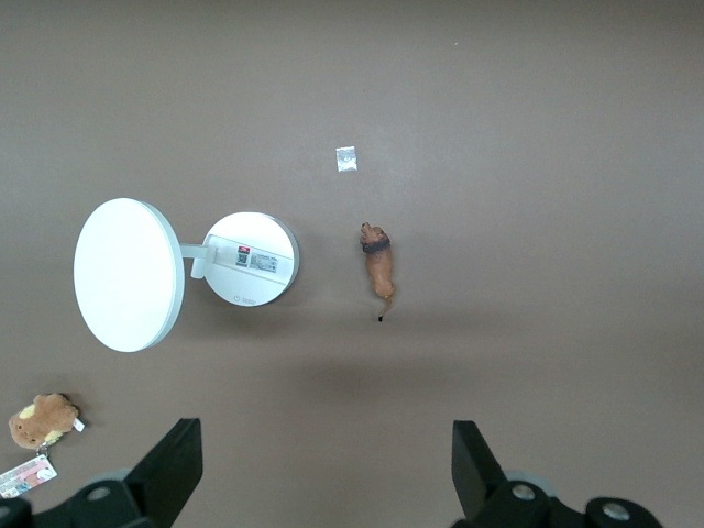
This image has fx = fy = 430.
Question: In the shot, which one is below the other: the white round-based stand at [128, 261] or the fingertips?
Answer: the fingertips

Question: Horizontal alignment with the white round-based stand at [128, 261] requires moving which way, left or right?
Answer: left

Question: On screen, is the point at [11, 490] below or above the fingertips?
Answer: below

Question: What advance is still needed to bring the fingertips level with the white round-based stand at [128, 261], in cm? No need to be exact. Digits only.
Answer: 16

